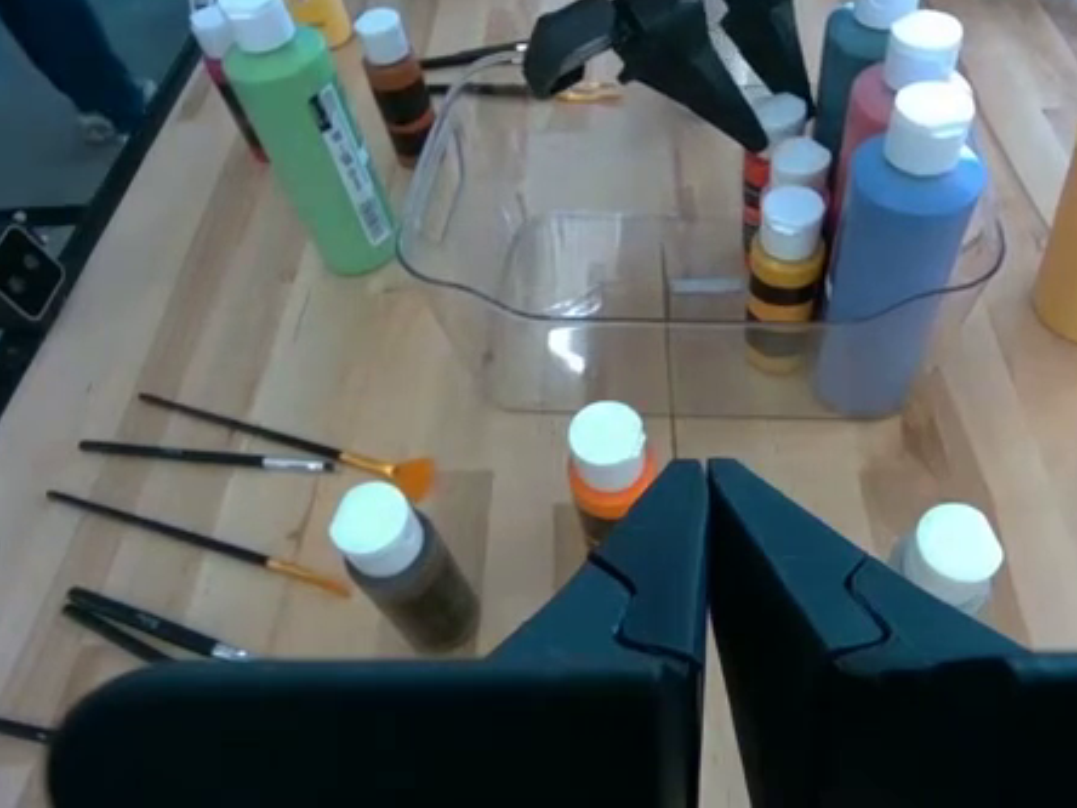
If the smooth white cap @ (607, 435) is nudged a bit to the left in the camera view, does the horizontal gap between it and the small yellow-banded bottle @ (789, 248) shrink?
no
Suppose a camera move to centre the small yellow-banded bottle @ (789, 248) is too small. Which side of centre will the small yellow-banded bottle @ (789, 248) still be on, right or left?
right
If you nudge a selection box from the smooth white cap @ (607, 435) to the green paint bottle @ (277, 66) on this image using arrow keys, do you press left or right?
left
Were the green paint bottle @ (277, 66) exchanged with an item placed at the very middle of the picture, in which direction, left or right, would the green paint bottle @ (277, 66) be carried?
right
